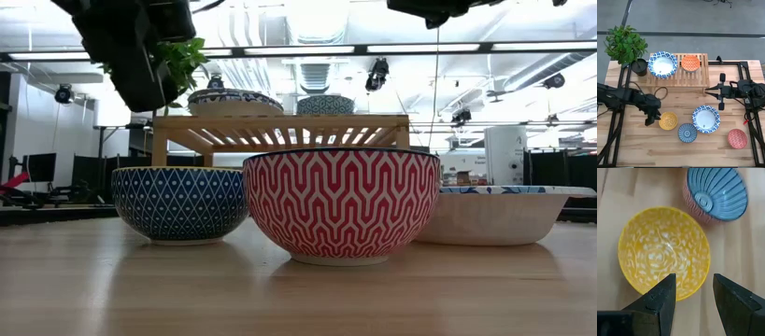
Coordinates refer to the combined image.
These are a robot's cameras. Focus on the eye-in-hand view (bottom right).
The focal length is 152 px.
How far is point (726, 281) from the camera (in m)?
0.090
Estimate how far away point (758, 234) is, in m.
0.342
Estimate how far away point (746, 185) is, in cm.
37.2
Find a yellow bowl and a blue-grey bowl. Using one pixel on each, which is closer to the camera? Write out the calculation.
Yellow bowl: pixel (664, 255), depth: about 22.9 cm
Blue-grey bowl: pixel (717, 191), depth: about 29.8 cm
Depths: 22.9 < 29.8
Closer to the camera: yellow bowl
